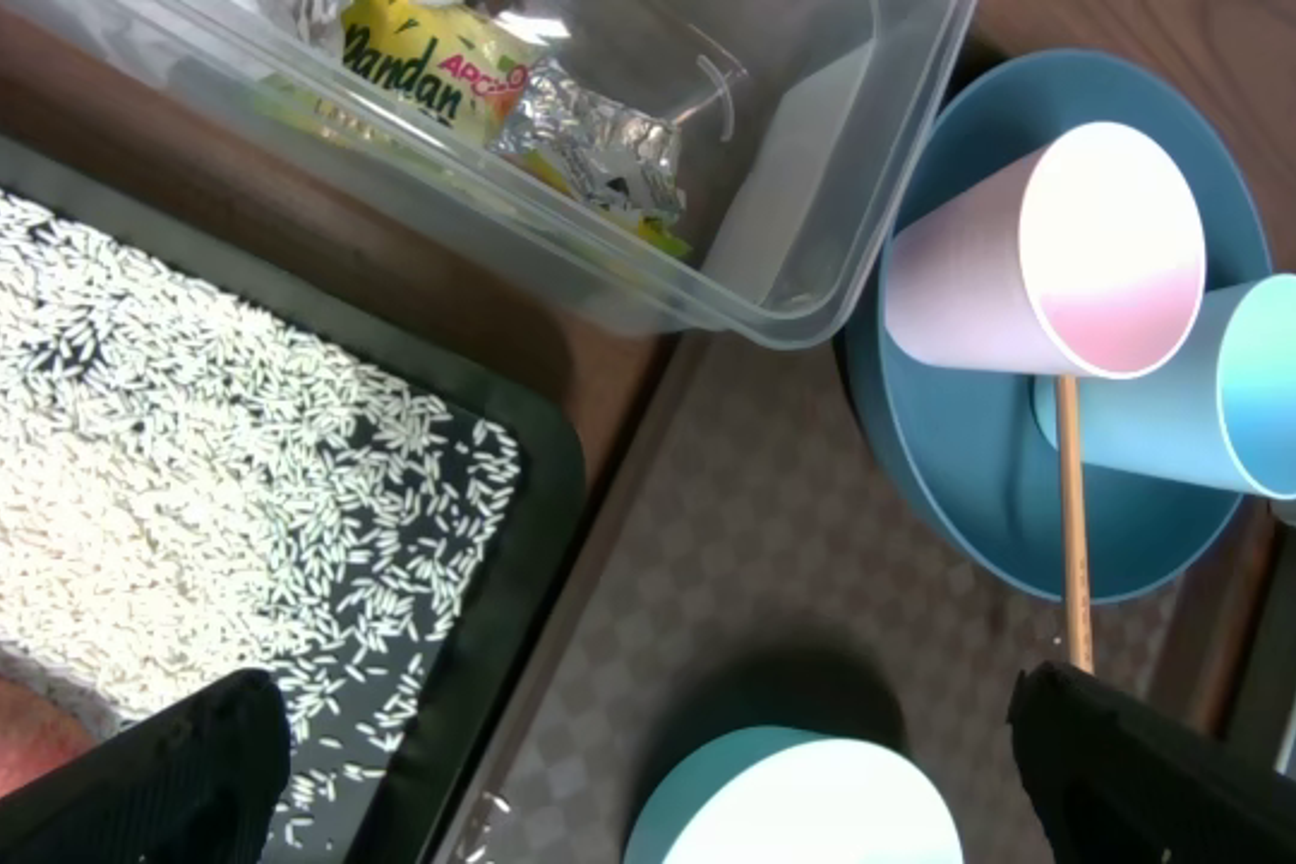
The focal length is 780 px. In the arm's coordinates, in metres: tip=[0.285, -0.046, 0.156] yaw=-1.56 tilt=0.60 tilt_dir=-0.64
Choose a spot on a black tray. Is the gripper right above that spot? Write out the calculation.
Black tray: pixel (500, 577)
Going straight down, the gripper lands at: (443, 544)
Offset right in the picture ≈ 0.018 m
Offset up in the picture ≈ -0.010 m
Picture right, in the arm's axes = (cos(yaw), sin(yaw)) = (cos(-1.56), sin(-1.56)) = (0.011, -1.000)
Picture up, in the arm's axes = (-sin(yaw), cos(yaw)) = (1.000, 0.011)
Move = offset right × picture right + offset up × picture up = 0.018 × (0.011, -1.000) + (-0.010) × (1.000, 0.011) = (-0.010, -0.018) m
Goal = tip + move = (0.285, -0.046) + (-0.010, -0.018) = (0.275, -0.064) m
Distance to move = √((-0.010)² + (-0.018)²) = 0.021 m
Lined up (within 0.02 m)? 0.021 ≥ 0.02, so no
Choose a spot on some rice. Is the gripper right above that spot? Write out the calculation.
Rice: pixel (114, 433)
Going straight down, the gripper lands at: (443, 544)
Offset right in the picture ≈ -0.090 m
Offset up in the picture ≈ 0.035 m
Picture right, in the arm's axes = (cos(yaw), sin(yaw)) = (cos(-1.56), sin(-1.56)) = (0.011, -1.000)
Picture up, in the arm's axes = (-sin(yaw), cos(yaw)) = (1.000, 0.011)
Move = offset right × picture right + offset up × picture up = -0.090 × (0.011, -1.000) + 0.035 × (1.000, 0.011) = (0.034, 0.090) m
Goal = tip + move = (0.285, -0.046) + (0.034, 0.090) = (0.319, 0.044) m
Distance to move = √(0.034² + 0.090²) = 0.096 m
Lined up (within 0.02 m)? 0.096 ≥ 0.02, so no
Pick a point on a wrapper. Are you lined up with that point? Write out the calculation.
Wrapper: pixel (435, 85)
Going straight down, the gripper lands at: (443, 544)
Offset right in the picture ≈ -0.005 m
Offset up in the picture ≈ 0.140 m
Picture right, in the arm's axes = (cos(yaw), sin(yaw)) = (cos(-1.56), sin(-1.56)) = (0.011, -1.000)
Picture up, in the arm's axes = (-sin(yaw), cos(yaw)) = (1.000, 0.011)
Move = offset right × picture right + offset up × picture up = -0.005 × (0.011, -1.000) + 0.140 × (1.000, 0.011) = (0.140, 0.007) m
Goal = tip + move = (0.285, -0.046) + (0.140, 0.007) = (0.425, -0.039) m
Distance to move = √(0.140² + 0.007²) = 0.140 m
Lined up (within 0.02 m)? 0.140 ≥ 0.02, so no
